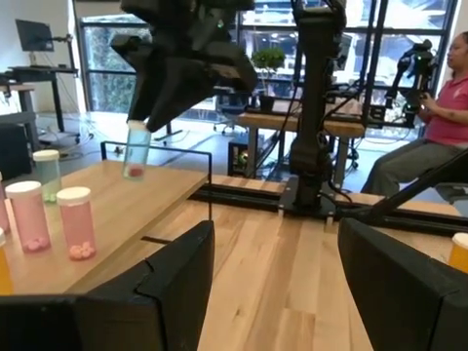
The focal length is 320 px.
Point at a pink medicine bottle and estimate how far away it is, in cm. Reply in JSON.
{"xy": [23, 193], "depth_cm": 27.3}
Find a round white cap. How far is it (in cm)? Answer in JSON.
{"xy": [73, 196], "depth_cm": 26.2}
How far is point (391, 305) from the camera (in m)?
0.07
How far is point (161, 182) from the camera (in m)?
0.47
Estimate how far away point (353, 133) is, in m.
1.82
